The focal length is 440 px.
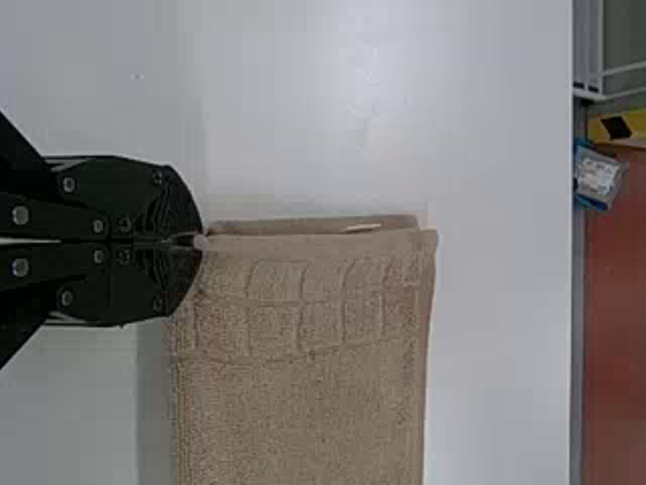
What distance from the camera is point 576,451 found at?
6.719 ft

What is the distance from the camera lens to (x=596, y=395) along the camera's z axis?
210.6cm

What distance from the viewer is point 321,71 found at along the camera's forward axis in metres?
0.256

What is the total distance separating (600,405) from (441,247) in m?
2.393

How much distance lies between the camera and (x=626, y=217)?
216.8 cm

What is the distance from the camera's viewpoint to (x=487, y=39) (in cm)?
32.5

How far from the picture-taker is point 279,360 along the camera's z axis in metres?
0.246

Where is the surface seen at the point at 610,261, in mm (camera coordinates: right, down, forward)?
(1446, 97, 2104)

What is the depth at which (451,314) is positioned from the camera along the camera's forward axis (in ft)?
1.055

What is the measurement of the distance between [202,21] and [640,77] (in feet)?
6.617

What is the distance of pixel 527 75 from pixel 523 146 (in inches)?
2.31

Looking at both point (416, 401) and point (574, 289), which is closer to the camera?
point (416, 401)

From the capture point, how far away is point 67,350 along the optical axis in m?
0.205

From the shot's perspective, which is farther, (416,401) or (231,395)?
(416,401)

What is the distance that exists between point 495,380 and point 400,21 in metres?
0.282

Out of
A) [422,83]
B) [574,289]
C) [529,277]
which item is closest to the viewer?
[422,83]

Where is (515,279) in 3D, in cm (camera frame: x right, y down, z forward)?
(16.1, 3.1, 35.6)

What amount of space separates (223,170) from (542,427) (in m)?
0.359

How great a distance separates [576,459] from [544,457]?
214.1 cm

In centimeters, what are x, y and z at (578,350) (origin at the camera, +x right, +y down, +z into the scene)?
(119.9, 50.8, 197.6)

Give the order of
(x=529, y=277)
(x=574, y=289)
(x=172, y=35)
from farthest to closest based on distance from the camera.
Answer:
(x=574, y=289), (x=529, y=277), (x=172, y=35)

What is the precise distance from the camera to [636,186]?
221.2 cm

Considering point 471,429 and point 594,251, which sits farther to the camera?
point 594,251
